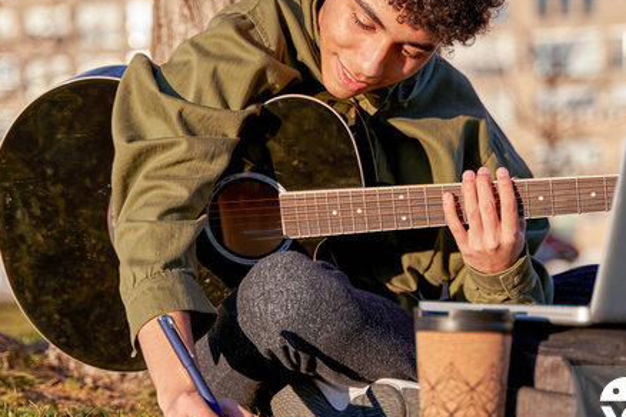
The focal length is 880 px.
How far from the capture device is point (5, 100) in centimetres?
1663

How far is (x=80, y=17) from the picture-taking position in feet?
111

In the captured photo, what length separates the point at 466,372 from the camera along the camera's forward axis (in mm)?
1665

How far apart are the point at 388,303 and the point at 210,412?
65 cm

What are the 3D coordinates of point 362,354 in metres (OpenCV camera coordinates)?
(0.13, 0.38, 2.27)

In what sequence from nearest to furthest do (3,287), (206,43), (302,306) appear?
1. (302,306)
2. (206,43)
3. (3,287)

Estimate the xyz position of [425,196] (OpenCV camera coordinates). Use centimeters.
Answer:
(33, -4, 259)

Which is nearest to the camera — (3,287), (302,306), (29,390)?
(302,306)

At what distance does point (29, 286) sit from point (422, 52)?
4.58 feet

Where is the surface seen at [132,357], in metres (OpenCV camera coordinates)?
(-0.55, 0.46, 2.70)

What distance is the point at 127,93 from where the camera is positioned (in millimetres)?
2484

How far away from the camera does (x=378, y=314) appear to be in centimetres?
226

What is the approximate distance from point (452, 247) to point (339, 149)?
1.62ft

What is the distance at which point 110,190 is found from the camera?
2.76 metres

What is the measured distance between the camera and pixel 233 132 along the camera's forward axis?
2.45 meters

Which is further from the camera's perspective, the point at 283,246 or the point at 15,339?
the point at 15,339

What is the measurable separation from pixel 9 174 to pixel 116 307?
553 millimetres

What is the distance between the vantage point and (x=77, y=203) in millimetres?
2756

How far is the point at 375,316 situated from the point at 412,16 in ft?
2.71

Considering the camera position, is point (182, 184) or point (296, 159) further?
point (296, 159)

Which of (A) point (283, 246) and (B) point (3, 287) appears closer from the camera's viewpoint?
(A) point (283, 246)

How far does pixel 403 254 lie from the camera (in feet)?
9.17

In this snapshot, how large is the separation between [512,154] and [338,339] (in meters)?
1.20
